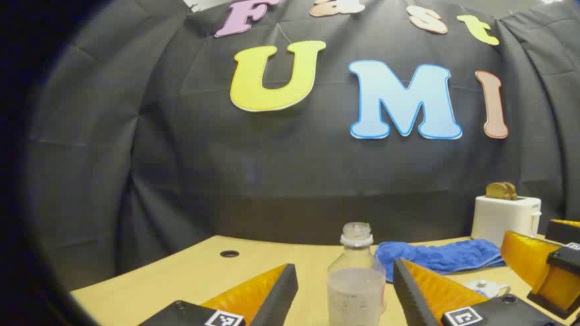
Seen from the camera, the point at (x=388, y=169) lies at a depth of 0.62m.
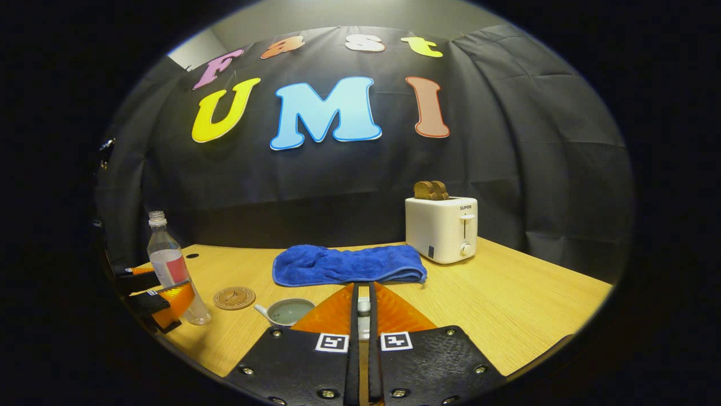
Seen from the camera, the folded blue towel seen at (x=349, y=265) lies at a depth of 0.37m.
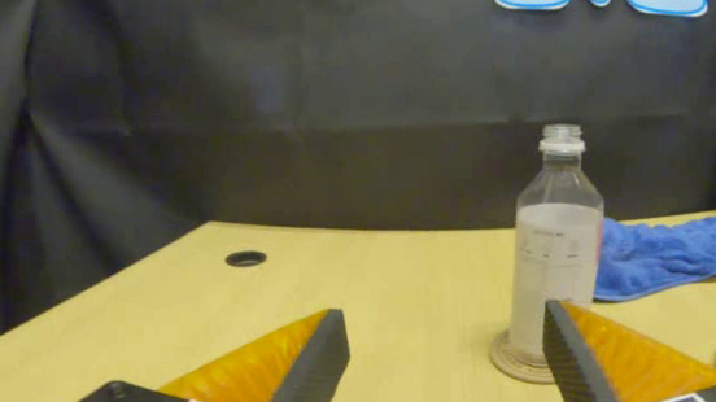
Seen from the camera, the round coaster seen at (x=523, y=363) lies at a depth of 0.31m.
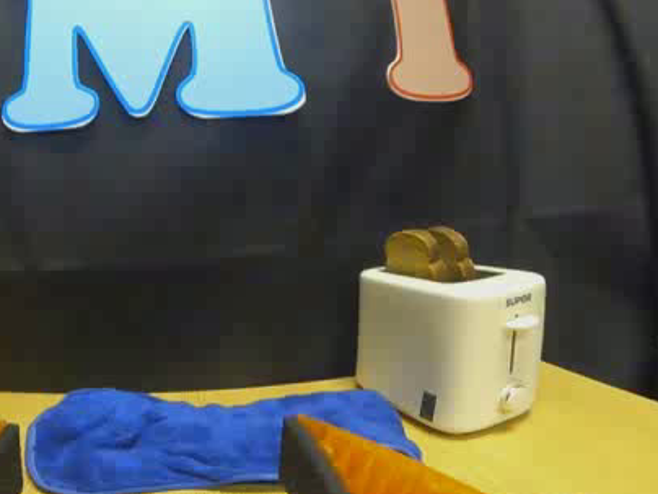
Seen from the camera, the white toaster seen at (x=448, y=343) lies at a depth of 0.47m.
